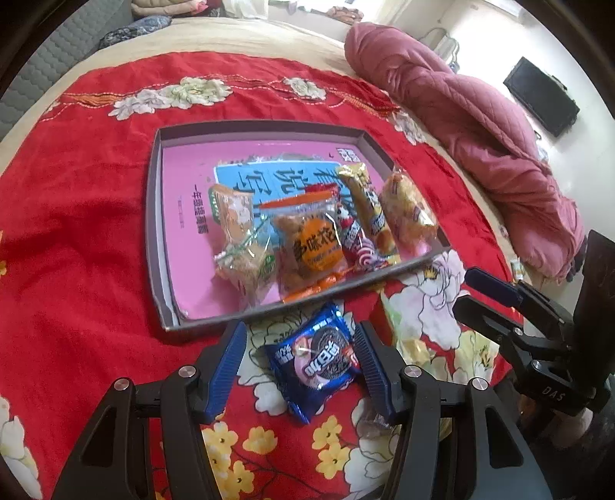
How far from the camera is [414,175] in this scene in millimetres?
355

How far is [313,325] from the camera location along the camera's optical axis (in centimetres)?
17.0

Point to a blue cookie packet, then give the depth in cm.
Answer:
[313, 360], 15.4 cm

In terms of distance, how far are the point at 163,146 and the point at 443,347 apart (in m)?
0.385

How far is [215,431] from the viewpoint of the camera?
0.388ft

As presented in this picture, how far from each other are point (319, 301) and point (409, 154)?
0.390 m

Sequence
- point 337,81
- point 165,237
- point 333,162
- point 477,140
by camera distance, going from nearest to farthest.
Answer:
point 165,237
point 333,162
point 337,81
point 477,140

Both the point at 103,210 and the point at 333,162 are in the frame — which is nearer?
the point at 103,210

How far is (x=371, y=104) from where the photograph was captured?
45.3 cm

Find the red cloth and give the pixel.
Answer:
[85,231]

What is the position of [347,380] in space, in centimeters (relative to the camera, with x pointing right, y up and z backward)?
(3.3, -8.5, -15.8)

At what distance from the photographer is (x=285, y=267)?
17.7 centimetres

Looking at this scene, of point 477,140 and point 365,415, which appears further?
point 477,140

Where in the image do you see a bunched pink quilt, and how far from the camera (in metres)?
(481,127), 0.478 metres

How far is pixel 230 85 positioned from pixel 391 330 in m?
0.444

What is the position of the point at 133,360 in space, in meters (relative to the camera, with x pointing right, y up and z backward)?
(-0.109, -0.062, -0.115)

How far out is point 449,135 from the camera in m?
0.545

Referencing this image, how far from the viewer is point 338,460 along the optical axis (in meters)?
0.131

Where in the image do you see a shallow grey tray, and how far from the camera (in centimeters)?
(153, 215), 16.1 centimeters

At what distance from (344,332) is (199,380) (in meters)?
0.127

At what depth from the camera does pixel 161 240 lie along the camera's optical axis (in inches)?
6.60
